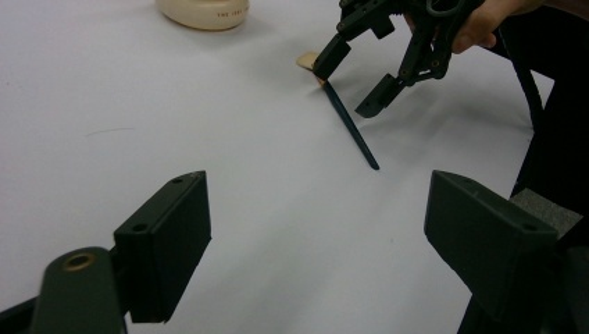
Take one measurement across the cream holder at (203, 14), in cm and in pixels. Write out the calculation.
True span ≈ 8.5 cm
Edges: (164, 15), (246, 15)
Span in pixels = 246 - 164 = 82 px
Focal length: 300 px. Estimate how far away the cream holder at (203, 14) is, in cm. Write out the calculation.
Distance from the camera = focal length · true span / span in pixels = 300 · 8.5 / 82 = 31.1 cm
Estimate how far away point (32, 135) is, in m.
0.19
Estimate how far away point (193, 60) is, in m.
0.28
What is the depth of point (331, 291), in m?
0.17
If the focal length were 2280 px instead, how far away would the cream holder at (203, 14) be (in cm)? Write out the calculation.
Distance from the camera = focal length · true span / span in pixels = 2280 · 8.5 / 82 = 236.3 cm
